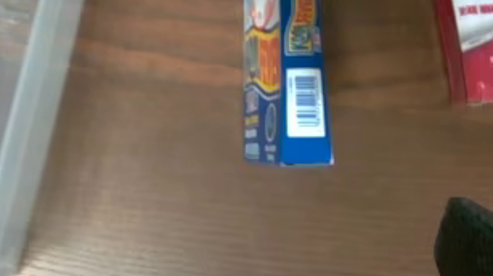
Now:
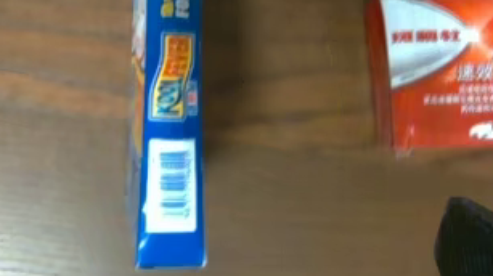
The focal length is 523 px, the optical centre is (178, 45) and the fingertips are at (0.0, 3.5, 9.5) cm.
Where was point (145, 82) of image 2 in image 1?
[279, 31]
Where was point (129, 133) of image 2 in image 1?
[246, 93]
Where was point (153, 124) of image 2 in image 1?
[289, 57]
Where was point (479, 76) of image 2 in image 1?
out of view
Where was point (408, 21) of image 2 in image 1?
out of view
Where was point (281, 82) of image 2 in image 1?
[367, 55]
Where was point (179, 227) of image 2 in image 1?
[311, 132]
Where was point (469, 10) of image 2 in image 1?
out of view
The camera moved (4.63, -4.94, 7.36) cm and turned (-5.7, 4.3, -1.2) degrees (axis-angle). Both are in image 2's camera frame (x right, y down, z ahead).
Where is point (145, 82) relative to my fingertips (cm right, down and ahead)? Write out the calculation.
Same point in image 1: (279, 31)
Lens distortion: small
Without the rotation = (279, 31) rotated by (5.7, -4.3, 1.2) degrees = (240, -19)
Shift in y = -19 − 82 = -101 px
Pixels from centre = -19 − 45 = -64 px
Depth = (focal length × move down − pixels from centre × move ahead) / shift = (523 × (-4.94) − (-64) × 7.36) / (-101) = (-2583.62 − (-471.04)) / (-101) = -2112.58 / (-101) = 20.9 cm
Right of the camera = (x − centre x) × depth / focal length = (145 − 178) × 20.9 / 523 = -1.3 cm
Down from the camera = (y − centre y) × depth / focal length = (82 − 45) × 20.9 / 523 = 1.5 cm
From the fingertips = (right, down, depth) − fingertips = (-1.3, 1.5, 20.9) − (0.0, 3.5, 9.5) = (-1.3, -2.0, 11.4) cm
Between the fingers? no
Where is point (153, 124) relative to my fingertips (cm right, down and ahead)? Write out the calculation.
Same point in image 1: (289, 57)
Lens distortion: small
Without the rotation = (289, 57) rotated by (5.7, -4.3, 1.2) degrees = (249, 7)
Shift in y = 7 − 124 = -117 px
Pixels from centre = 7 − 45 = -38 px
Depth = (focal length × move down − pixels from centre × move ahead) / shift = (523 × (-4.94) − (-38) × 7.36) / (-117) = (-2583.62 − (-279.68)) / (-117) = -2303.94 / (-117) = 19.7 cm
Right of the camera = (x − centre x) × depth / focal length = (153 − 178) × 19.7 / 523 = -0.9 cm
Down from the camera = (y − centre y) × depth / focal length = (124 − 45) × 19.7 / 523 = 3.0 cm
From the fingertips = (right, down, depth) − fingertips = (-0.9, 3.0, 19.7) − (0.0, 3.5, 9.5) = (-0.9, -0.5, 10.2) cm
Between the fingers? no
